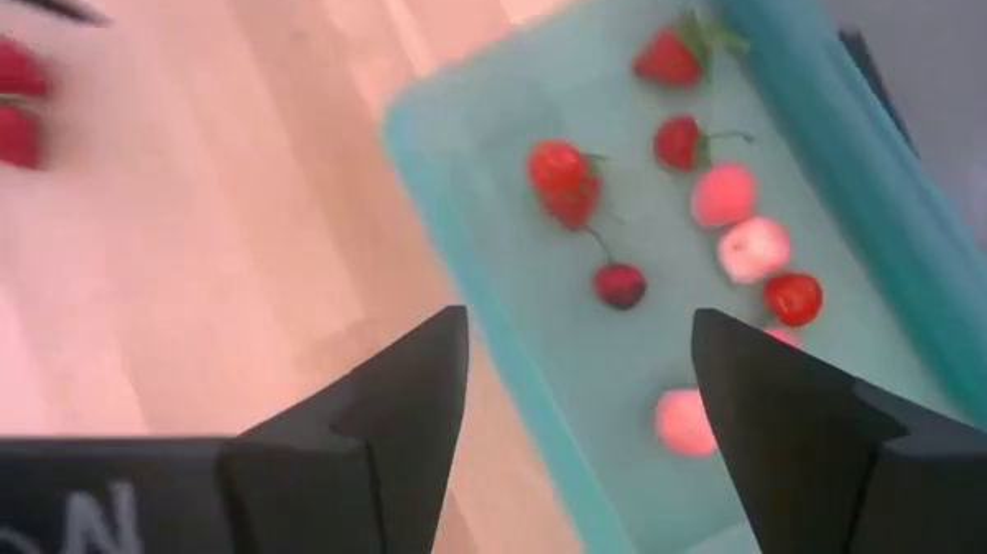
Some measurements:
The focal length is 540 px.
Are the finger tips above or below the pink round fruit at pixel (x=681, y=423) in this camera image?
above
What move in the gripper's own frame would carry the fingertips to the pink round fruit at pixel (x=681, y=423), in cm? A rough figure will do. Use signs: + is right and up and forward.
[+6, -10, +10]
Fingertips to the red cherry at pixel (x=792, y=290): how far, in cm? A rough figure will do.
18
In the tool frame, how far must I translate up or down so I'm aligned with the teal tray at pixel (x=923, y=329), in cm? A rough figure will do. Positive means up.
-6
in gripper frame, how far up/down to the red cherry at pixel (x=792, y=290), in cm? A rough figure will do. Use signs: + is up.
-5
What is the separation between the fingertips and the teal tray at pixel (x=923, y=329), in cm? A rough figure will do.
22
